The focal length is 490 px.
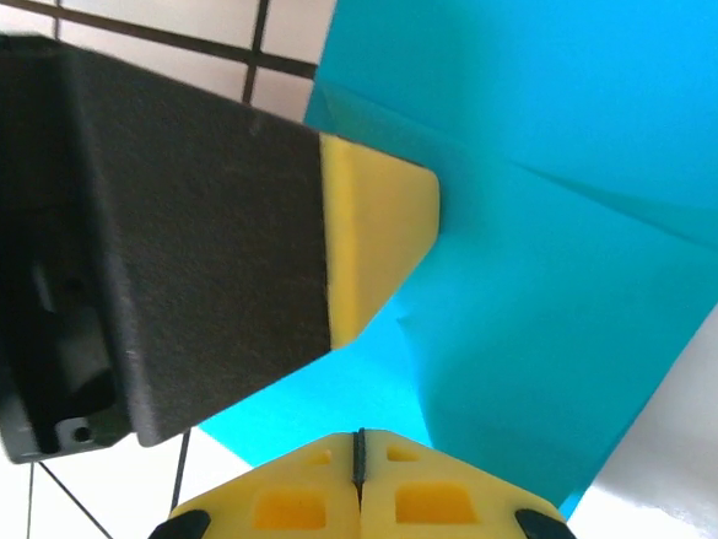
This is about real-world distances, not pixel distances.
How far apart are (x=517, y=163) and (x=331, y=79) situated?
50 mm

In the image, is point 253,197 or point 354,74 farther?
point 354,74

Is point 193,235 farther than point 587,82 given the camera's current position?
No

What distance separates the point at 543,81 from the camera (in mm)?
94

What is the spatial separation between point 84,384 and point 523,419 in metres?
0.09

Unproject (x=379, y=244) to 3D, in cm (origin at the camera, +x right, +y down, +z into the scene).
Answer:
(0.4, -0.4, 8.4)

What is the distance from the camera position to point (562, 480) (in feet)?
0.33

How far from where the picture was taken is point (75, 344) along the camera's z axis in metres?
0.07

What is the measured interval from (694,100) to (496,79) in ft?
0.11

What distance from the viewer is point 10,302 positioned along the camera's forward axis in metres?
0.07

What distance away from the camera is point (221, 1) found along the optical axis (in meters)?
0.13

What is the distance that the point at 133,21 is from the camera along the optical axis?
154 mm

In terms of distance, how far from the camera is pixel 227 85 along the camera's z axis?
5.35 inches

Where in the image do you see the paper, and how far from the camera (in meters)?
(571,226), 0.094 meters

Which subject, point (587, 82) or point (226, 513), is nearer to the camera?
point (226, 513)

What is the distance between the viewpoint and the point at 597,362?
94mm

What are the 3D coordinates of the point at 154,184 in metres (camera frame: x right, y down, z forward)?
(-0.026, -0.011, 0.062)
